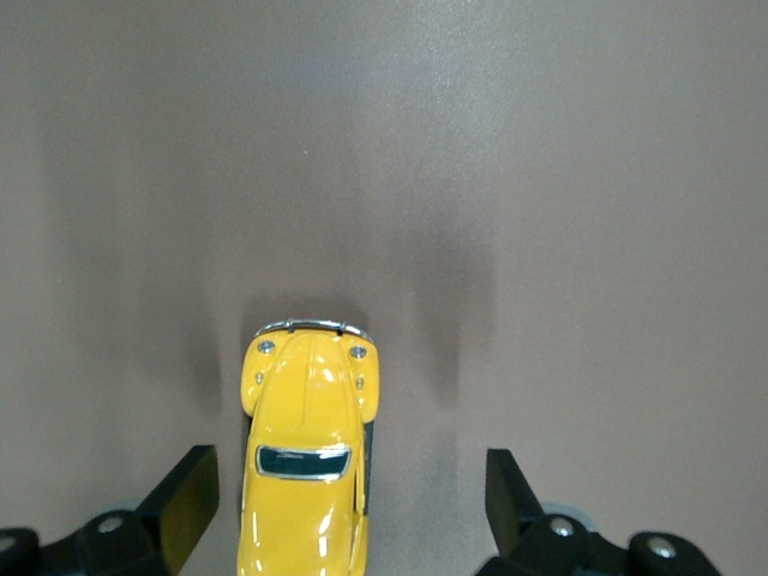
The lateral offset of the car from the gripper fingertips is 0.6 in to the left.
Seen from the camera, the car lies at a depth of 6.0 in.
For the jaws to point directly at the car, the camera frame direction is up.
